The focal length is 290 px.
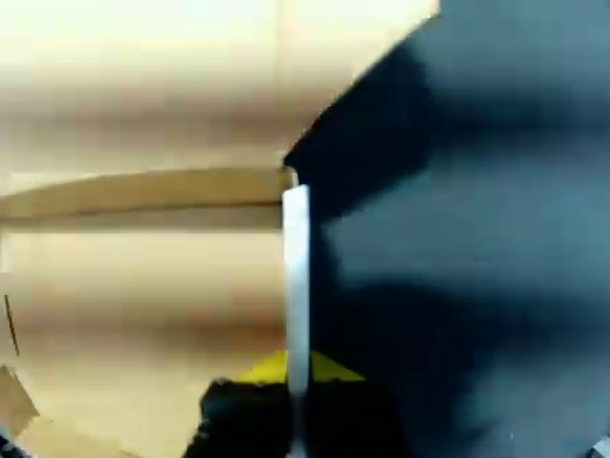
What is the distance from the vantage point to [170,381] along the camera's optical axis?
0.108 metres

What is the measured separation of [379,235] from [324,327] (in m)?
0.041

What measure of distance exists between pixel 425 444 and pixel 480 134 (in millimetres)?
153

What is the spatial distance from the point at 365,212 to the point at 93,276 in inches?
4.92

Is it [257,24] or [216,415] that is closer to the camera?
[216,415]

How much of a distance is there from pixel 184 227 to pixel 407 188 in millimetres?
89

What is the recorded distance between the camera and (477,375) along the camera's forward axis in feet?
0.352

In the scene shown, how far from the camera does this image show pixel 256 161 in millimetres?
109

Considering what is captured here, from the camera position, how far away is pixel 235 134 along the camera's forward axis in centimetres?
10.8

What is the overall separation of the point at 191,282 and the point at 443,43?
16.0 cm

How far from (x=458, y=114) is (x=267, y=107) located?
83 mm

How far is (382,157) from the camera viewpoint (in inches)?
4.27

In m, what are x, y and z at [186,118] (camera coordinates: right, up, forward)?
(-0.049, 0.047, 0.108)

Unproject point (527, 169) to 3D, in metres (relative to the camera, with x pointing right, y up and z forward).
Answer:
(0.109, 0.030, 0.109)

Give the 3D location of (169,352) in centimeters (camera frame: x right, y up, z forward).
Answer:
(-5.9, -5.3, 10.8)

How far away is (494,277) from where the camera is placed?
10.8 centimetres

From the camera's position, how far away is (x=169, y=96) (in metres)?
0.108

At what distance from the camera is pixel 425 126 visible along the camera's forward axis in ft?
0.356

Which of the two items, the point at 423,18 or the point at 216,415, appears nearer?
the point at 216,415

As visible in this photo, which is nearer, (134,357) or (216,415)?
(216,415)

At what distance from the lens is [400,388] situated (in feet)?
0.356
